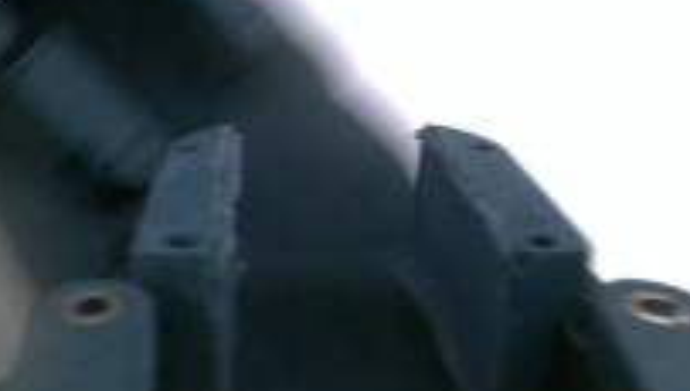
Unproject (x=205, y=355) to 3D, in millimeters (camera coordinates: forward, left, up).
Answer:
(79, 15, -17)

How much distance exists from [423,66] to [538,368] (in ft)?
0.693

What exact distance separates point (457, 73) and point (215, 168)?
0.657 feet

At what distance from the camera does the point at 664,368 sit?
67mm

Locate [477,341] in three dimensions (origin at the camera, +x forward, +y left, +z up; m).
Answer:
(0.089, -0.015, -0.017)

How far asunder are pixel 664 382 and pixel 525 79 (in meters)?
0.226

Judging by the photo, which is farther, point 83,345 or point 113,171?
point 113,171

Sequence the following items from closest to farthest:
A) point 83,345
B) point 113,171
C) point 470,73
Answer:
point 83,345
point 113,171
point 470,73

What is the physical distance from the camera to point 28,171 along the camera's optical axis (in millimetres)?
156

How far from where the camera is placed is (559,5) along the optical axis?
1.003 ft

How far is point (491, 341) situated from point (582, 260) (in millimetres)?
14

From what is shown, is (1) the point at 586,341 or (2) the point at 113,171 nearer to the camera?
(1) the point at 586,341

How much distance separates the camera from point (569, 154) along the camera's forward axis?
0.261 metres

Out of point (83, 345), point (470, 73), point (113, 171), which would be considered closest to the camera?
point (83, 345)

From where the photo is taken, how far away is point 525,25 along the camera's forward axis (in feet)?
0.979

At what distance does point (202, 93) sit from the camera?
18.3 cm

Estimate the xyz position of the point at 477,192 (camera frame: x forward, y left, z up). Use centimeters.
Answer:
(9.3, -1.6, 0.1)

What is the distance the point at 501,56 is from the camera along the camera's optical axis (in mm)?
288

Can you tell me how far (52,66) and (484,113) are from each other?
171 millimetres

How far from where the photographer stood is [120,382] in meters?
0.060

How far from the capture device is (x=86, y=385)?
0.196ft
